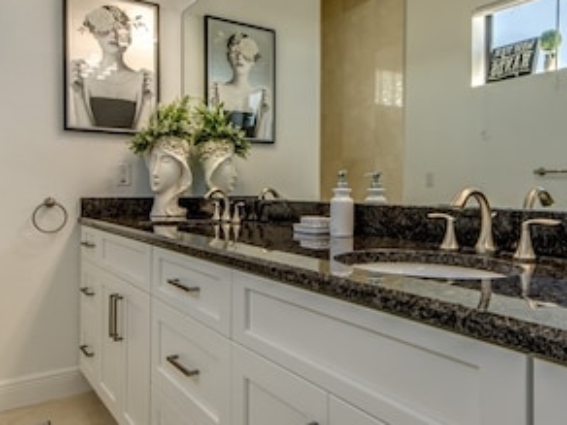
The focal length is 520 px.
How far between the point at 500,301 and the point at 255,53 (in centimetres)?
196

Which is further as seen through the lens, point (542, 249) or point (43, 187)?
point (43, 187)

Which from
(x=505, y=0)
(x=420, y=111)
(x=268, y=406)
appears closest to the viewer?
(x=268, y=406)

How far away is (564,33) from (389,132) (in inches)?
22.2

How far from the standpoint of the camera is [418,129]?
4.78 ft

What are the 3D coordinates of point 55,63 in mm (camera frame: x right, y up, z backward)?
(-1046, 697, -2467)

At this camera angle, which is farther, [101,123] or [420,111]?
[101,123]

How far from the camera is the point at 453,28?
1.36m

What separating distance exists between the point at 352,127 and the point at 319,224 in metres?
0.42

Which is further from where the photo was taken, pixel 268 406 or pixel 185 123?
pixel 185 123

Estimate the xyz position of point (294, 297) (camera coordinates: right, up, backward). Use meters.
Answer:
(0.02, -0.15, -0.90)

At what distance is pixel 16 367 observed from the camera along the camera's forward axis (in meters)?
2.44

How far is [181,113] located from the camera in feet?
7.77

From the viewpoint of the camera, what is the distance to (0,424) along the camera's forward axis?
7.48ft

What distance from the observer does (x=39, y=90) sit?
7.99 ft

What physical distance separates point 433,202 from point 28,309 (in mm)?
1950

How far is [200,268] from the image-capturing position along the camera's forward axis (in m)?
1.24

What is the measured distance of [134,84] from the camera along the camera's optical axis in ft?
8.69

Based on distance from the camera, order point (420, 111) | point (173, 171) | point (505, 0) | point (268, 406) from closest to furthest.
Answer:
1. point (268, 406)
2. point (505, 0)
3. point (420, 111)
4. point (173, 171)

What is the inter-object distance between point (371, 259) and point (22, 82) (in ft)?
6.46

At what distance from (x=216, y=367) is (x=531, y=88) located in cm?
98

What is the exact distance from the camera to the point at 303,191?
2025 mm

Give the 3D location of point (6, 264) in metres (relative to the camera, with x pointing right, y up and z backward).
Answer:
(-1.22, -0.23, -2.41)
